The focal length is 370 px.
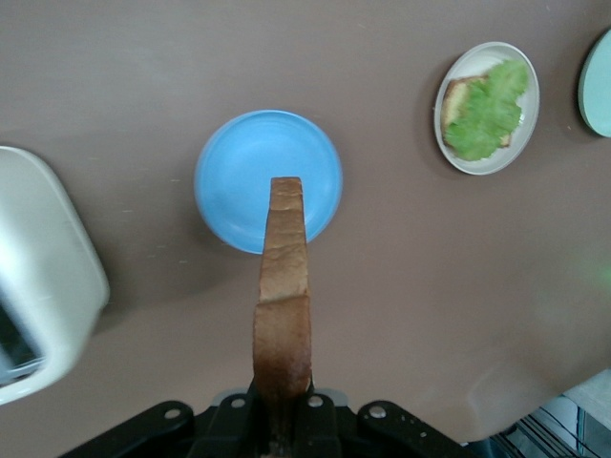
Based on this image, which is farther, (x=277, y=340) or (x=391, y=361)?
(x=391, y=361)

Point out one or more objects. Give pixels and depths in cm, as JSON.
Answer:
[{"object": "toaster", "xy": [39, 276], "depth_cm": 33.0}]

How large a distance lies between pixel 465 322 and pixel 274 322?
0.71m

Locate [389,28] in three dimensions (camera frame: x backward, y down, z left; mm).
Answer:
(-516, -288, -113)

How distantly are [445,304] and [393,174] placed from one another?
11.39 inches

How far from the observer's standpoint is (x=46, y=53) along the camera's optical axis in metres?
0.40

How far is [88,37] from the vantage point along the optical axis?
41.2cm

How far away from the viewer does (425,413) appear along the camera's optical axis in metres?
0.79

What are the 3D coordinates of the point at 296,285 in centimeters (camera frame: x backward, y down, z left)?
(-14.3, 2.0, 0.5)

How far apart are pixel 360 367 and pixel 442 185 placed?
1.186ft

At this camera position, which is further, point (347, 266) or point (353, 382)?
point (353, 382)

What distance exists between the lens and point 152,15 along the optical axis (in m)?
0.42

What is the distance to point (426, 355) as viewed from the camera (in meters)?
0.73

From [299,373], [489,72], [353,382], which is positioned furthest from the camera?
[353,382]

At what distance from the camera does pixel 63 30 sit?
40.3 cm

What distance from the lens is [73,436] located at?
21.60 inches

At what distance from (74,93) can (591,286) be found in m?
1.04

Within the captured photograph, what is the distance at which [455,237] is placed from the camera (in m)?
0.67
